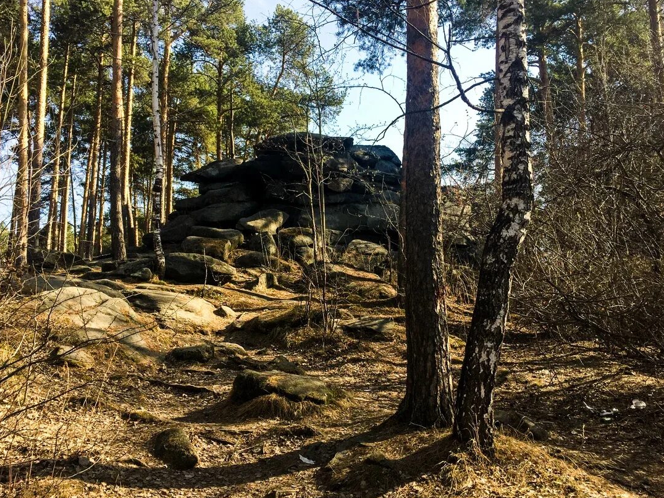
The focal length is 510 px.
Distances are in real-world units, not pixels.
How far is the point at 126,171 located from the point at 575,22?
49.8 feet

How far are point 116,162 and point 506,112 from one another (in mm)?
13262

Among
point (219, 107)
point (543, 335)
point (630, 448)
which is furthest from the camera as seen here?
point (219, 107)

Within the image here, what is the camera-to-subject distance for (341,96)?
59.6ft

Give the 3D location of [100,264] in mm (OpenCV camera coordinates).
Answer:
(-7127, 485, 15497)

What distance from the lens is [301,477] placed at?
4393 mm

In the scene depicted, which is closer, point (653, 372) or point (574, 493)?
point (574, 493)

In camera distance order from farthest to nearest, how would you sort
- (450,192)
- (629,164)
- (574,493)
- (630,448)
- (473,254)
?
1. (473,254)
2. (450,192)
3. (629,164)
4. (630,448)
5. (574,493)

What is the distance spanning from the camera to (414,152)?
510 cm

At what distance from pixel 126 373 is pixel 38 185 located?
156 inches

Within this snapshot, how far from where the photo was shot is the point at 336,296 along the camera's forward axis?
9.48m

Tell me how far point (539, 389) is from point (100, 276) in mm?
11239

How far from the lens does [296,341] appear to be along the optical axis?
29.6 ft

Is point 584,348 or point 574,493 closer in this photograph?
point 574,493

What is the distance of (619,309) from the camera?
529cm

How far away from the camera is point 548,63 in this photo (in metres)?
18.1

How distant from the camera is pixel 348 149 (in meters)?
22.6

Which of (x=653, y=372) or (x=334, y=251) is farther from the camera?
(x=334, y=251)

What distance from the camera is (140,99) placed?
23.0m

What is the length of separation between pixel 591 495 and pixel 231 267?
11814mm

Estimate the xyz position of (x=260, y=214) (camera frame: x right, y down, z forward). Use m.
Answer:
(-2.84, -1.36, 19.98)

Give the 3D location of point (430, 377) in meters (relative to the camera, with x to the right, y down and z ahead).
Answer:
(0.94, 1.22, 4.83)

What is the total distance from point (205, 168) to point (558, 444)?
66.3ft
